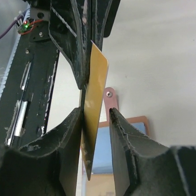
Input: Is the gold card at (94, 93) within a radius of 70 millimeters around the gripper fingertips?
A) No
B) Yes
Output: B
